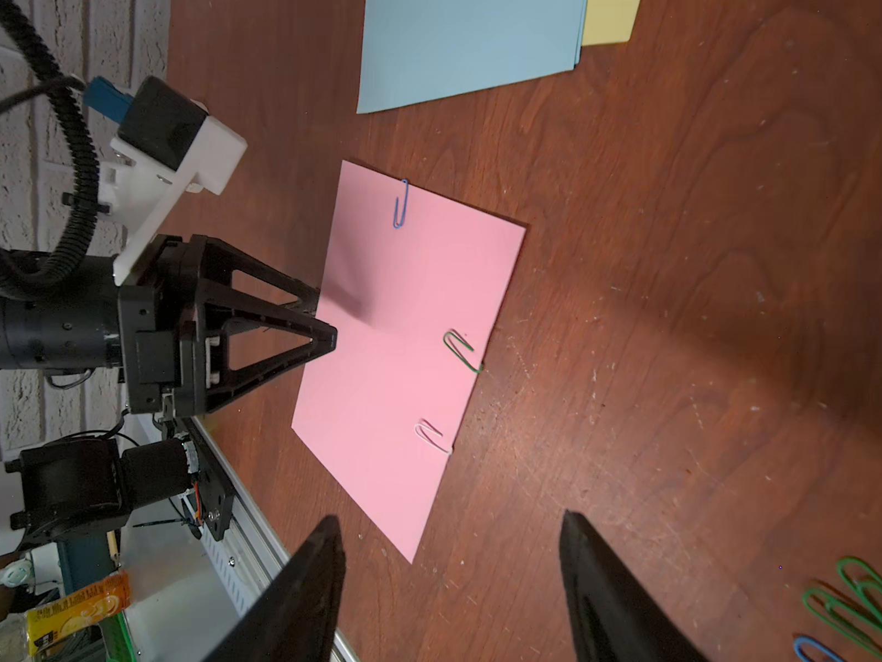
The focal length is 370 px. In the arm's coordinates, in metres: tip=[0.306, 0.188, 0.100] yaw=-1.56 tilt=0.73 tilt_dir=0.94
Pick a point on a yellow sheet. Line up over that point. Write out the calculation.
Yellow sheet: at (600, 33)
Spot straight below the gripper: (574, 435)
Offset right in the picture ~ 0.009 m
Offset up in the picture ~ 0.160 m
Picture right, in the arm's axes = (cos(yaw), sin(yaw)) = (cos(-1.56), sin(-1.56)) = (0.011, -1.000)
Picture up, in the arm's axes = (-sin(yaw), cos(yaw)) = (1.000, 0.011)
Move = offset right * picture right + offset up * picture up = 0.009 * (0.011, -1.000) + 0.160 * (1.000, 0.011) = (0.160, -0.007) m
New position = tip + move = (0.306, 0.188) + (0.160, -0.007) = (0.466, 0.181) m
Length of the move = sqrt(0.160**2 + (-0.007)**2) = 0.160 m
Already lined up (within 0.02 m)? 0.160 >= 0.02, so no
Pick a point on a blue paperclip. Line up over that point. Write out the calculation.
Blue paperclip: at (398, 226)
Spot straight below the gripper: (574, 435)
Offset right in the picture ~ -0.111 m
Offset up in the picture ~ 0.099 m
Picture right, in the arm's axes = (cos(yaw), sin(yaw)) = (cos(-1.56), sin(-1.56)) = (0.011, -1.000)
Picture up, in the arm's axes = (-sin(yaw), cos(yaw)) = (1.000, 0.011)
Move = offset right * picture right + offset up * picture up = -0.111 * (0.011, -1.000) + 0.099 * (1.000, 0.011) = (0.098, 0.112) m
New position = tip + move = (0.306, 0.188) + (0.098, 0.112) = (0.404, 0.300) m
Length of the move = sqrt(0.098**2 + 0.112**2) = 0.149 m
Already lined up (within 0.02 m)? 0.149 >= 0.02, so no
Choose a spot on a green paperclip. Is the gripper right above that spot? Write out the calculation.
Green paperclip: at (453, 334)
Spot straight below the gripper: (574, 435)
Offset right in the picture ~ -0.070 m
Offset up in the picture ~ 0.040 m
Picture right, in the arm's axes = (cos(yaw), sin(yaw)) = (cos(-1.56), sin(-1.56)) = (0.011, -1.000)
Picture up, in the arm's axes = (-sin(yaw), cos(yaw)) = (1.000, 0.011)
Move = offset right * picture right + offset up * picture up = -0.070 * (0.011, -1.000) + 0.040 * (1.000, 0.011) = (0.039, 0.070) m
New position = tip + move = (0.306, 0.188) + (0.039, 0.070) = (0.345, 0.258) m
Length of the move = sqrt(0.039**2 + 0.070**2) = 0.080 m
Lined up (within 0.02 m)? 0.080 >= 0.02, so no
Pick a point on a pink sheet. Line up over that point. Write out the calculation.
Pink sheet: at (416, 281)
Spot straight below the gripper: (574, 435)
Offset right in the picture ~ -0.096 m
Offset up in the picture ~ 0.068 m
Picture right, in the arm's axes = (cos(yaw), sin(yaw)) = (cos(-1.56), sin(-1.56)) = (0.011, -1.000)
Picture up, in the arm's axes = (-sin(yaw), cos(yaw)) = (1.000, 0.011)
Move = offset right * picture right + offset up * picture up = -0.096 * (0.011, -1.000) + 0.068 * (1.000, 0.011) = (0.067, 0.097) m
New position = tip + move = (0.306, 0.188) + (0.067, 0.097) = (0.373, 0.285) m
Length of the move = sqrt(0.067**2 + 0.097**2) = 0.118 m
Already lined up (within 0.02 m)? 0.118 >= 0.02, so no
